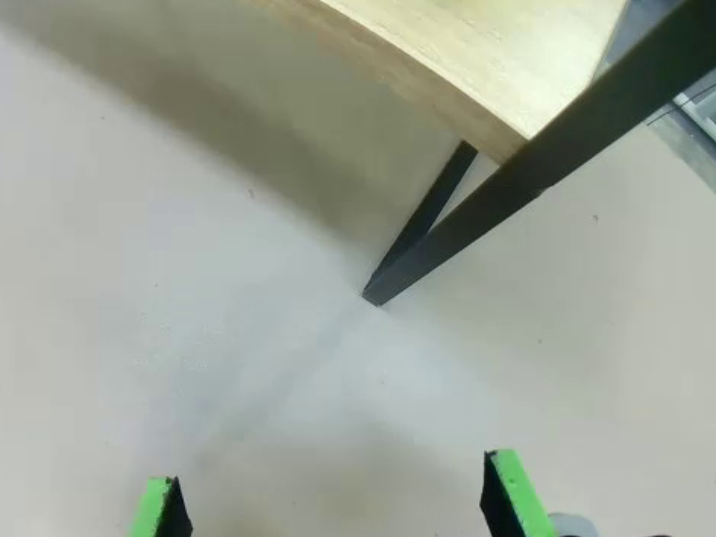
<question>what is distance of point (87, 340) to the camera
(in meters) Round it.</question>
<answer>Approximately 0.23 meters</answer>
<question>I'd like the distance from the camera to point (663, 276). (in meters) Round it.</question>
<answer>Approximately 0.31 meters</answer>
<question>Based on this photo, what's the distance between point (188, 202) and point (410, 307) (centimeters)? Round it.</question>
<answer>Approximately 12 centimeters</answer>
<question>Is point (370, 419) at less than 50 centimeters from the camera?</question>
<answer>Yes</answer>
